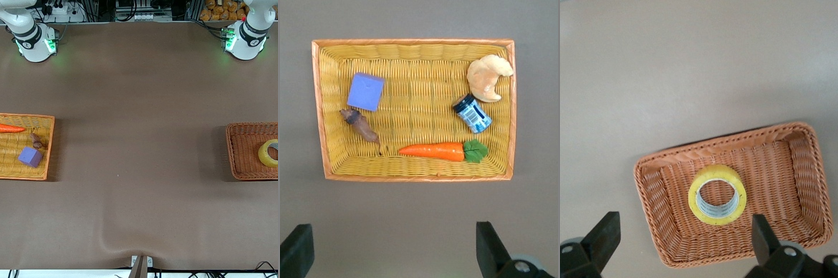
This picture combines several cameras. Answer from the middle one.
width (the yellow wicker tray @ [322, 109]) - 39 cm
